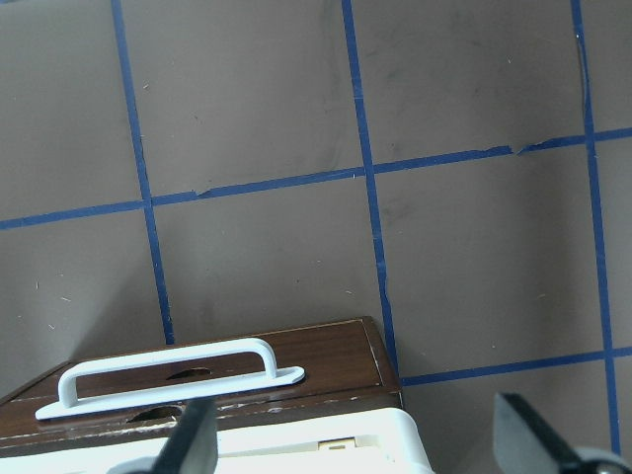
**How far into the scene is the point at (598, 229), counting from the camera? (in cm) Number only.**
49.0

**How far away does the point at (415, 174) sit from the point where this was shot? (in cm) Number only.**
48.9

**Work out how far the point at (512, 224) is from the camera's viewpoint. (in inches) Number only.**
19.4

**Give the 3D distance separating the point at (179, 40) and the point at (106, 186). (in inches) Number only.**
6.8

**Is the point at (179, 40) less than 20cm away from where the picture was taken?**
no

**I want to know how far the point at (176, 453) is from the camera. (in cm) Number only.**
11.2

